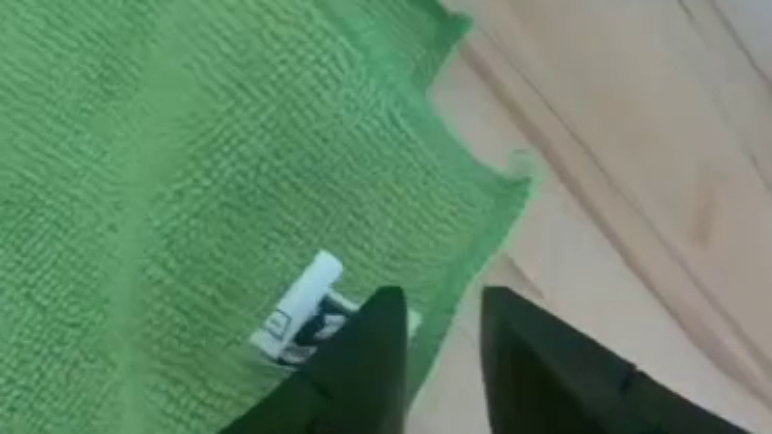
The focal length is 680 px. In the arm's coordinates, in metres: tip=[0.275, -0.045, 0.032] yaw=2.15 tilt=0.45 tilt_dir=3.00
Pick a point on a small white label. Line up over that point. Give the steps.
Small white label: at (304, 312)
Spot straight below the gripper: (360, 269)
Gap right in the image: about -0.013 m
Gap up in the image: about -0.009 m
Image right, in the arm's axes = (cos(yaw), sin(yaw)) = (cos(2.15), sin(2.15)) = (-0.547, 0.837)
Image up, in the arm's axes = (-sin(yaw), cos(yaw)) = (-0.837, -0.547)
Move = gap right * image right + gap up * image up = -0.013 * (-0.547, 0.837) + (-0.009) * (-0.837, -0.547) = (0.015, -0.006) m
Target = tip + move = (0.275, -0.045) + (0.015, -0.006) = (0.290, -0.051) m
Distance to move = sqrt(0.015^2 + (-0.006)^2) = 0.016 m
Lined up to begin with (within 0.02 m)? 0.016 < 0.02, so yes
